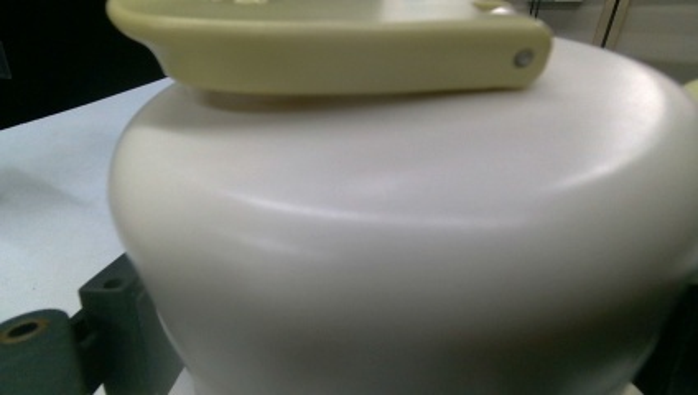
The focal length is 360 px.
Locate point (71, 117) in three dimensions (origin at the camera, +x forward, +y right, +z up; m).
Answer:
(0.378, -0.294, 0.084)

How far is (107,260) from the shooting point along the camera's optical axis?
193mm

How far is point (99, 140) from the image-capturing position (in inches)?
12.77

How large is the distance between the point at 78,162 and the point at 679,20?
1506 millimetres

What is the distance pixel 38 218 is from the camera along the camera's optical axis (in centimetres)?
23.1

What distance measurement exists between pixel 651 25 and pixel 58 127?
1500 millimetres

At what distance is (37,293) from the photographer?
0.583 ft

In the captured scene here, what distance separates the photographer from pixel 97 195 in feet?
0.816

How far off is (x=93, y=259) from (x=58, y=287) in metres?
0.020

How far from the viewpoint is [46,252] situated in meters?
0.203

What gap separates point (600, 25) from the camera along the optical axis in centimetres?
115.8

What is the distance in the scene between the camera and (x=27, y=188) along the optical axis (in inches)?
10.32

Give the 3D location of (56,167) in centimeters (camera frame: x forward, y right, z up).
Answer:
(28.8, -23.6, 2.4)

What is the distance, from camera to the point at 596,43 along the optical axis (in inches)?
46.81

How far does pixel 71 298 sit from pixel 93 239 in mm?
46

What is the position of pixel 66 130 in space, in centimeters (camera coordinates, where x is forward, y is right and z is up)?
(34.9, -27.7, 6.5)
